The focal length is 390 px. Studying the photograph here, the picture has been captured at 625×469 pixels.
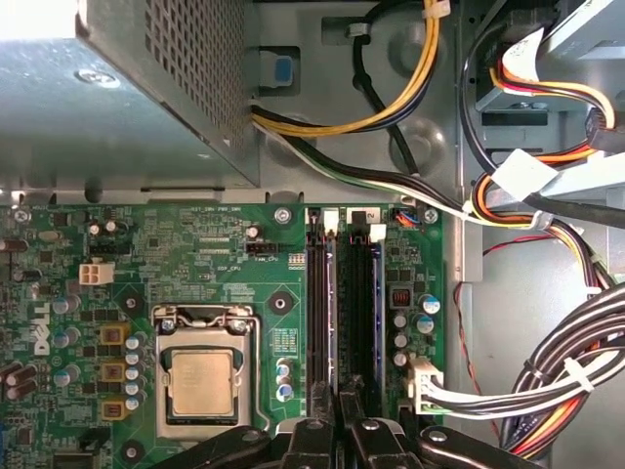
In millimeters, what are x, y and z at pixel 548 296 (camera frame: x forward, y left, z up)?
(206, -127, -30)

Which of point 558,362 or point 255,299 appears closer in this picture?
point 558,362

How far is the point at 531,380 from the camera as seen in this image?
0.146 metres

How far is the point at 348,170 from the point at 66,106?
5.07 inches

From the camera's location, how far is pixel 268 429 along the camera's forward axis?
190mm

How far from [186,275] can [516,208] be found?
0.519ft

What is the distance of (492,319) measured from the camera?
0.206m

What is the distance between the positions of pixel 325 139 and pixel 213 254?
3.29 inches

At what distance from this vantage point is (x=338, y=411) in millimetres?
126

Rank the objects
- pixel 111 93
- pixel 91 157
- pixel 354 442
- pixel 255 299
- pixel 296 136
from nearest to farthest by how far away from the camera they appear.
pixel 111 93 < pixel 354 442 < pixel 91 157 < pixel 296 136 < pixel 255 299

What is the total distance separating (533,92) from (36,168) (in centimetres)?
18.5

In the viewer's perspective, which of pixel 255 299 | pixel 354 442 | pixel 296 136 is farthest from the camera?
pixel 255 299

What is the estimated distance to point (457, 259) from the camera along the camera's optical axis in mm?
200

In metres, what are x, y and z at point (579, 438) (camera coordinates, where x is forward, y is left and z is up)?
(0.212, -0.148, -0.110)

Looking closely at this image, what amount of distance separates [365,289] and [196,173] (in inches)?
3.63

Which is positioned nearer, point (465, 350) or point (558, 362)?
point (558, 362)

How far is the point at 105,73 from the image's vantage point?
0.207ft

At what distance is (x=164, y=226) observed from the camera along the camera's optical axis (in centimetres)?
19.5

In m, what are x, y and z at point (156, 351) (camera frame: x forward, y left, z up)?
(0.189, 0.076, -0.055)

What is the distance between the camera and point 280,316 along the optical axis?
0.635 feet

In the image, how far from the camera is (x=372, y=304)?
17.9 centimetres

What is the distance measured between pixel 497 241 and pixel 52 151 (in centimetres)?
20.0

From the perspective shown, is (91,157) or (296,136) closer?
(91,157)
